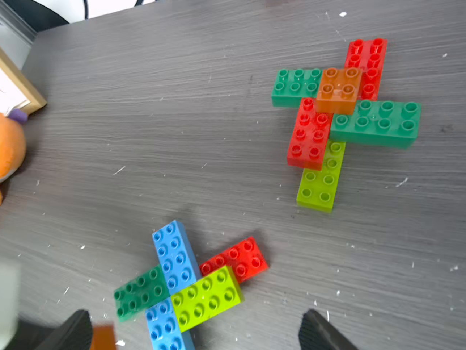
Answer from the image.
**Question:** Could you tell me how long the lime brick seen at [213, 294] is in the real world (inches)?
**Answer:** I'd say 2.6 inches.

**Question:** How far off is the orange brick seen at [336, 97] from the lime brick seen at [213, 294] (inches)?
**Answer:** Straight line: 7.9 inches.

